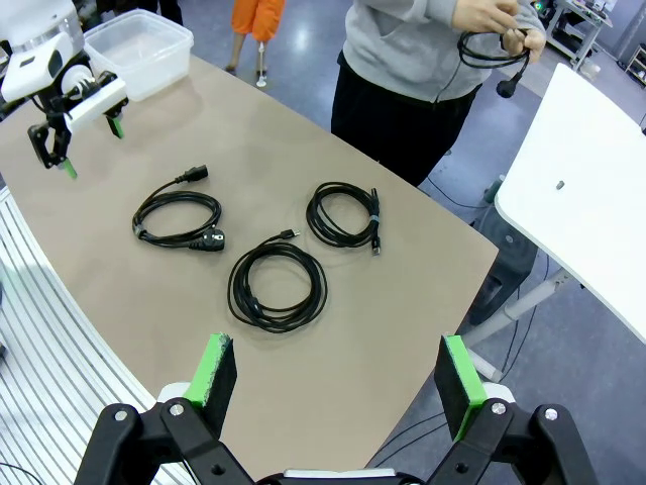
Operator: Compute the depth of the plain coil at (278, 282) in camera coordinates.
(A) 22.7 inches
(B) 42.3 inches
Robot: (A)
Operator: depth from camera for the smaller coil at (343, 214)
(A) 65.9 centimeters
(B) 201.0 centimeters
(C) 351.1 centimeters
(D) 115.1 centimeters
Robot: (A)
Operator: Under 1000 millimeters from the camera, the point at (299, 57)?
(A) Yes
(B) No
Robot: (B)
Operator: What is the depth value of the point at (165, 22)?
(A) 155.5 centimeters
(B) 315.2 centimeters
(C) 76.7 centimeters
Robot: (C)
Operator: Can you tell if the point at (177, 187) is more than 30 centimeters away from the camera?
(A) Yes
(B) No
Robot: (A)
